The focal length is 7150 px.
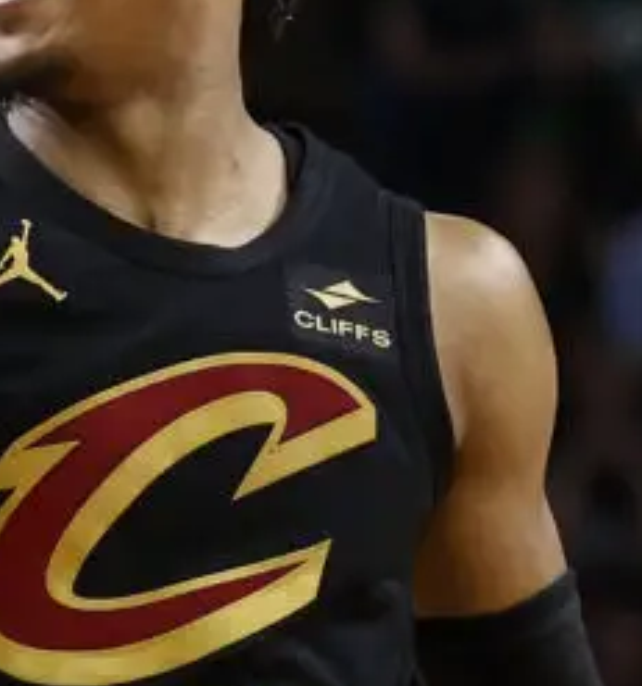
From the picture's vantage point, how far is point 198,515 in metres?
6.10

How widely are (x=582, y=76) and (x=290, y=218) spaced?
10.8 metres

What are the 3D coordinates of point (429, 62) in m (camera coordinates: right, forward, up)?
(0.26, 17.22, 0.68)

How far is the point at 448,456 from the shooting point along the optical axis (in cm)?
651

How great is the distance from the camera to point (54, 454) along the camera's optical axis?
6049mm

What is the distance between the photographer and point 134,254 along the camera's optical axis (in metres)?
6.27

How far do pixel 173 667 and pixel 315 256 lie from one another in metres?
0.58

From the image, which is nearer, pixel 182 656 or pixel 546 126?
pixel 182 656

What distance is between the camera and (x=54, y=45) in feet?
20.7

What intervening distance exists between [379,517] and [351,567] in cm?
9

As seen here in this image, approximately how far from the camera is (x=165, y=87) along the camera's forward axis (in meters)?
6.52

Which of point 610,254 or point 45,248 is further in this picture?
point 610,254

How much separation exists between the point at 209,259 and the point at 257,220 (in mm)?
214

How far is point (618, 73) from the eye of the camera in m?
17.7

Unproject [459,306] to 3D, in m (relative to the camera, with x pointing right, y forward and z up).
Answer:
(0.13, 6.59, 0.03)

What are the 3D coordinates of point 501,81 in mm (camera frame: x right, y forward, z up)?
(433, 17144, 626)

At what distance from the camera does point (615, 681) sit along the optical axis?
50.2ft

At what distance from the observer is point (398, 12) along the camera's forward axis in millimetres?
17497

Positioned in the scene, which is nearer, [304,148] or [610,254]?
[304,148]

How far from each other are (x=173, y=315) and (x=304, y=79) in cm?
1193

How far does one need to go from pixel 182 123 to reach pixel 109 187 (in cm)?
12
